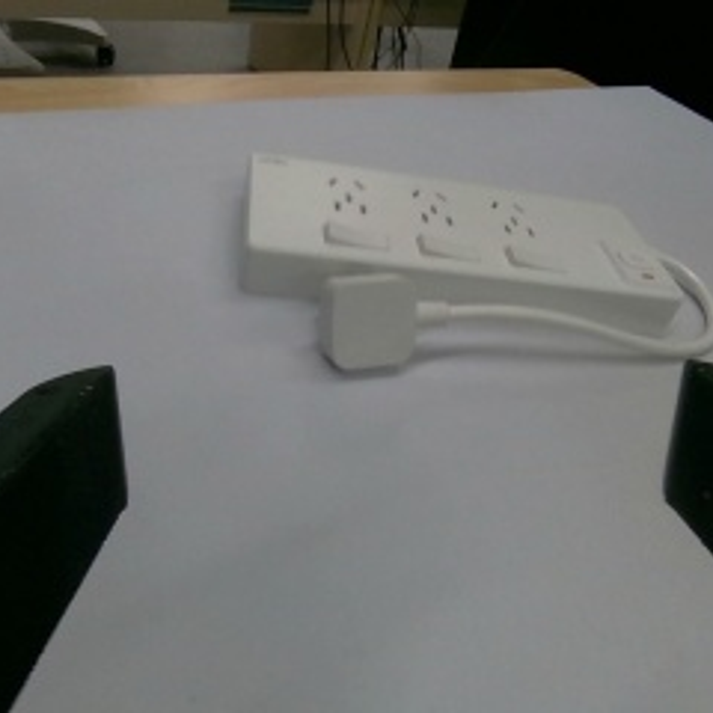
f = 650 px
### Before I do anything, I need to know how wide the plug seen at (369, 319) is. Report lengths in millimetres.
38 millimetres

